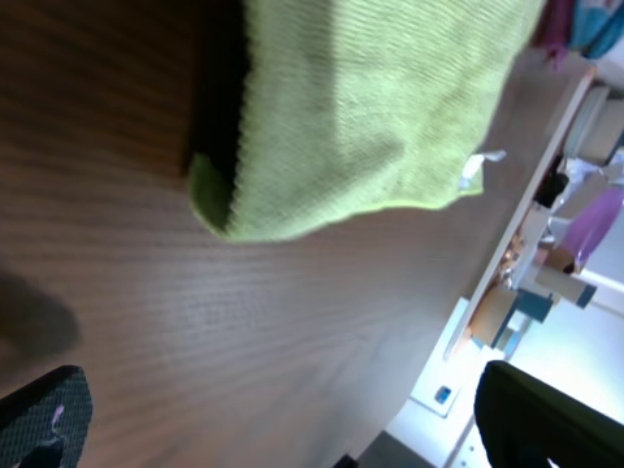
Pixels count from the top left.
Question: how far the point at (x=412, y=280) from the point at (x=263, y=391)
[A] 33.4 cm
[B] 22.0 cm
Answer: B

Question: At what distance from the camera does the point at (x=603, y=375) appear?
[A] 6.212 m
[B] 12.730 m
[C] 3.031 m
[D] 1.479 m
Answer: C

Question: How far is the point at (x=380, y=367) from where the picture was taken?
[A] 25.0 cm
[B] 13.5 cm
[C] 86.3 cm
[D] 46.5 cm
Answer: D

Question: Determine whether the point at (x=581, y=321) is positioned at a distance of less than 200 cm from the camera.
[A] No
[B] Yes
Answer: A

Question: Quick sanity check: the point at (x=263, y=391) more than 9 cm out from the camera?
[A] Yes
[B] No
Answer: A

